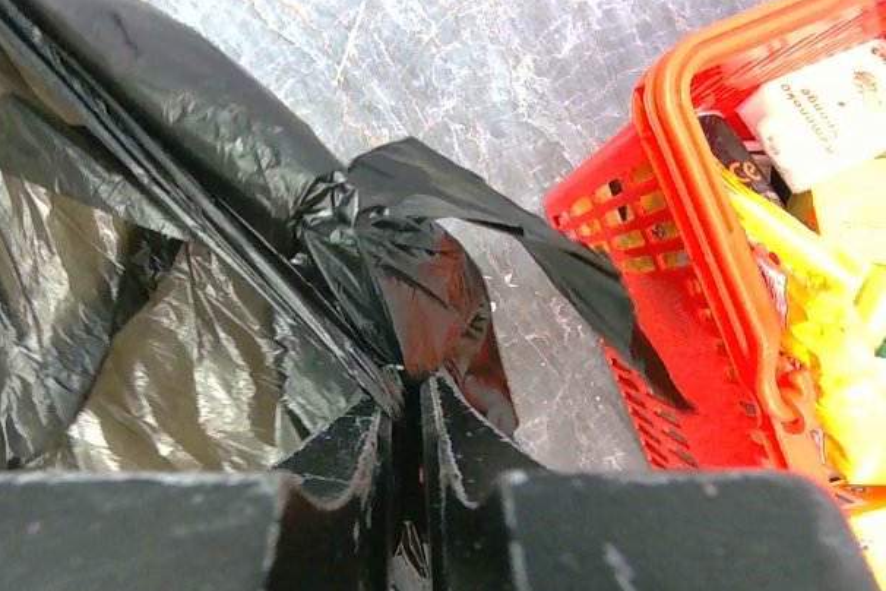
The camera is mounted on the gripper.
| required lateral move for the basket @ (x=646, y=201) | Right. |
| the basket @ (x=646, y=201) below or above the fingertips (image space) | Above. |
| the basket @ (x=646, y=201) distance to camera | 28.7 centimetres. |
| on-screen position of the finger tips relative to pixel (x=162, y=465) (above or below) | Above. |
